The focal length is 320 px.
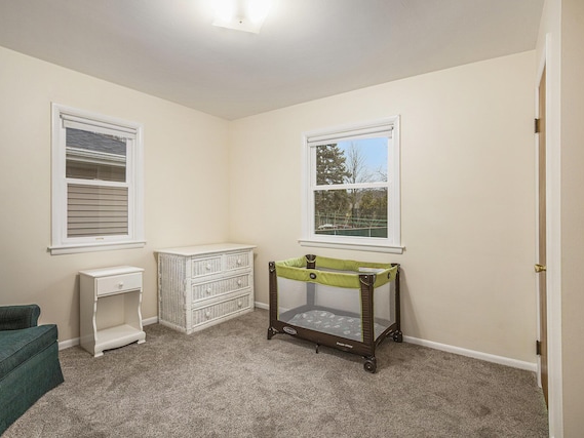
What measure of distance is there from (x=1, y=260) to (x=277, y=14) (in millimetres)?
2801

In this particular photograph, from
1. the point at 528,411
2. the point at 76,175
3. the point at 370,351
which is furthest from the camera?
the point at 76,175

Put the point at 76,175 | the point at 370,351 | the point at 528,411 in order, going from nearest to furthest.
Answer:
1. the point at 528,411
2. the point at 370,351
3. the point at 76,175

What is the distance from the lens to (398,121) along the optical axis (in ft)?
10.3

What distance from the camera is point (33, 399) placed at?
195 centimetres

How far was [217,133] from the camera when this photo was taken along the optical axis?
14.1 feet

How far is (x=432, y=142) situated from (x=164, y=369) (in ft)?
9.82

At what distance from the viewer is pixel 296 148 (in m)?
3.86

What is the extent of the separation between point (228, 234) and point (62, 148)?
223 centimetres

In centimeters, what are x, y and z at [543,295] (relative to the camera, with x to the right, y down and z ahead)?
(168, 52, 225)

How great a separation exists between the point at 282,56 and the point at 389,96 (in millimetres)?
1173

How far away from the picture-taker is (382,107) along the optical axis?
3.25 m

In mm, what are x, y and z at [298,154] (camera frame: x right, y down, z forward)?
(67, -771, 3847)

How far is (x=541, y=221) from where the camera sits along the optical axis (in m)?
2.32

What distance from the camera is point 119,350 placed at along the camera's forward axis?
2.80 metres

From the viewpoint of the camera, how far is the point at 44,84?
2674mm

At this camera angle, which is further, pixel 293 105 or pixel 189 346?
pixel 293 105

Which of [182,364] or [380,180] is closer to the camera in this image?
[182,364]

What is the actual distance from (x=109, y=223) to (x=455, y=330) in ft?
11.4

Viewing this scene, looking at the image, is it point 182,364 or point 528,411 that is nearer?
point 528,411

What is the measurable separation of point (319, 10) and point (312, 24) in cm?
15

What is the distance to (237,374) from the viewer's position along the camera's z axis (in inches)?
95.1

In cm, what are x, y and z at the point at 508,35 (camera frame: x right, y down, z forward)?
(154, -131, 238)
